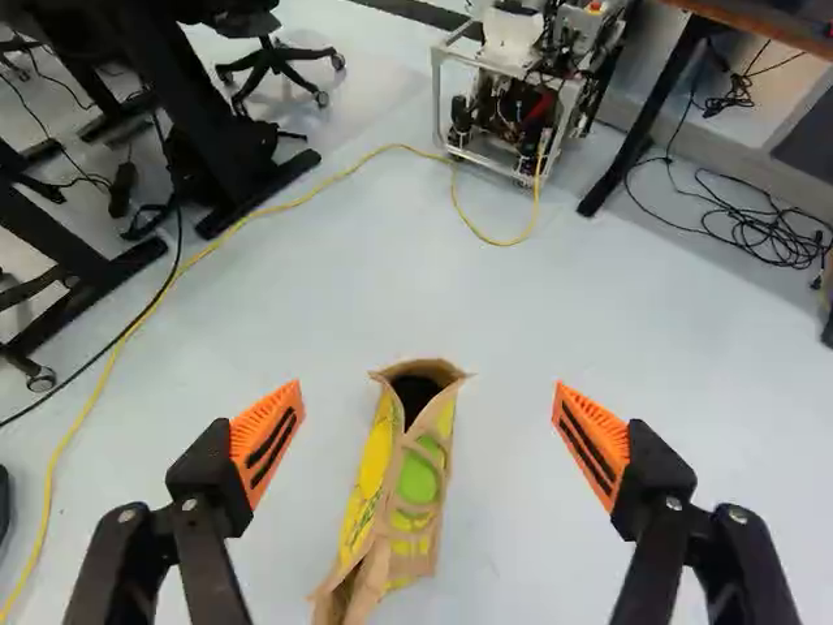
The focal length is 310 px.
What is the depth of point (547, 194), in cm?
124.3
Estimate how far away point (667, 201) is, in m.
1.215
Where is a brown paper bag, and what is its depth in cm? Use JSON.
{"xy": [388, 541], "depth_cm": 50.8}
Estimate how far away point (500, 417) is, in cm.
86.3
